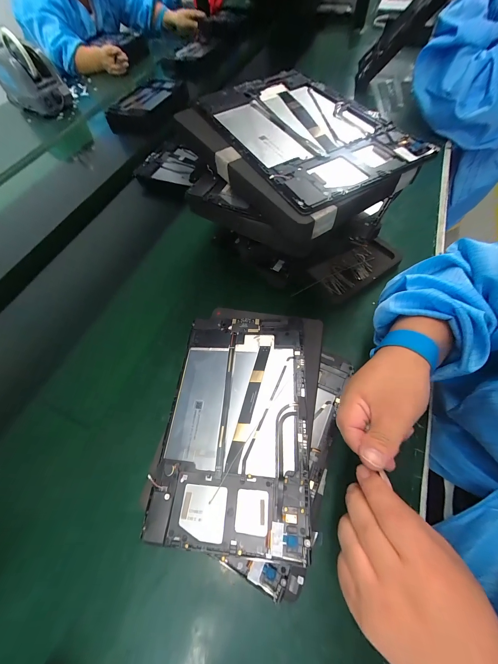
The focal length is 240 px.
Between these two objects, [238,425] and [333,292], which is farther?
[333,292]

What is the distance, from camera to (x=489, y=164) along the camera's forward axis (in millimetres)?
637

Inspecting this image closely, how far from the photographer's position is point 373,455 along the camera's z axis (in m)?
0.186

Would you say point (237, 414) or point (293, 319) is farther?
point (293, 319)

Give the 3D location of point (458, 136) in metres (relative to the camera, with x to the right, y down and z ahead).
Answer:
(0.506, -0.470, 0.587)

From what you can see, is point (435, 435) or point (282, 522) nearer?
point (282, 522)

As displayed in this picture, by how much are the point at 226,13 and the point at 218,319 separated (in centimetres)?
180.1

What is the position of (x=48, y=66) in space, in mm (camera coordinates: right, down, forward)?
(-597, -787, 724)

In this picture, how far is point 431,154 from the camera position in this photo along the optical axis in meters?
0.221

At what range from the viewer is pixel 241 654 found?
0.220m

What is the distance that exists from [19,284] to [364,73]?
3.406 feet

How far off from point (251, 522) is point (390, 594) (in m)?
0.110

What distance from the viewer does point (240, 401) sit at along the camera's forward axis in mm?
274

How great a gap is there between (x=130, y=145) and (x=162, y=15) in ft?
2.455

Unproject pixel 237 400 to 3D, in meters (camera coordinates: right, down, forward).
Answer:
(-0.013, 0.077, 0.275)

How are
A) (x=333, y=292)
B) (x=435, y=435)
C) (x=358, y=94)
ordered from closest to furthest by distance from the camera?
(x=435, y=435) → (x=333, y=292) → (x=358, y=94)

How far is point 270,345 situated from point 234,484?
154 mm

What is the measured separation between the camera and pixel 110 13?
100.6 centimetres

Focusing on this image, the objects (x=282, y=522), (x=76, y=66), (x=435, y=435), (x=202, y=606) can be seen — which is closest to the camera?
(x=282, y=522)

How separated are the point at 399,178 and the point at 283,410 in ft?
0.818

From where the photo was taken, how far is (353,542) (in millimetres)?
168

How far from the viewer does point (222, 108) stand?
0.283 m

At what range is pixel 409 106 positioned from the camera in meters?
0.659
